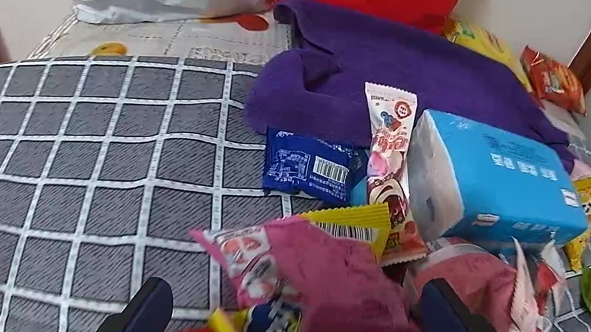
Which way should the purple towel seen at (408, 73) be pushed to move it toward the middle of the photo, right or left?

left

Is it accurate to tell a viewer of this photo that the tall pink-and-white packet seen at (389, 141) sits on the right side of the blue tissue pack?

no

Of the statements the blue tissue pack is nearer or the blue-and-yellow packet seen at (266, 330) is nearer, regarding closeness to the lens, which one is an error?

the blue tissue pack is nearer

In a pixel editor, which arrow, left or right, would you hold to drag a marker placed on the tall pink-and-white packet seen at (389, 141) over to the blue-and-yellow packet seen at (266, 330)?

left

If the dark blue packet seen at (308, 166) were stacked directly on top of the blue tissue pack, which way would the dark blue packet seen at (308, 166) have to shift sideways in the image: right or left?

right

